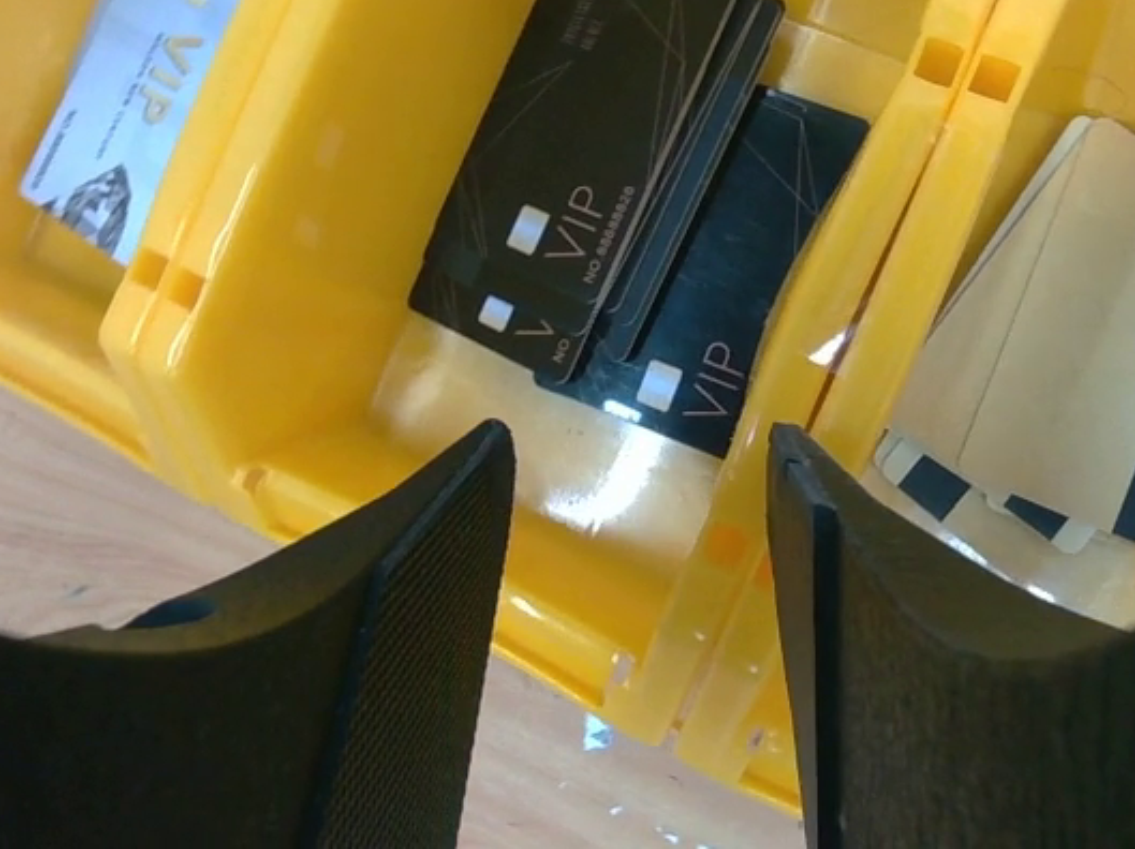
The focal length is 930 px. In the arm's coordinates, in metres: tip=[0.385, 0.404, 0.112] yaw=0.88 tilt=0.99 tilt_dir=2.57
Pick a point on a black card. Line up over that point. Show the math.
Black card: pixel (676, 389)
Where the gripper would land: (706, 445)
Gap right in the image ~ -0.007 m
Gap up in the image ~ 0.013 m
Image right, in the arm's axes = (cos(yaw), sin(yaw)) = (cos(0.88), sin(0.88)) = (0.637, 0.771)
Image up, in the arm's axes = (-sin(yaw), cos(yaw)) = (-0.771, 0.637)
Move = gap right * image right + gap up * image up = -0.007 * (0.637, 0.771) + 0.013 * (-0.771, 0.637) = (-0.014, 0.003) m
New position = tip + move = (0.385, 0.404) + (-0.014, 0.003) = (0.371, 0.407) m
Distance to move = sqrt((-0.014)**2 + 0.003**2) = 0.014 m
Lined up before moving (within 0.02 m)? 0.014 < 0.02, so yes
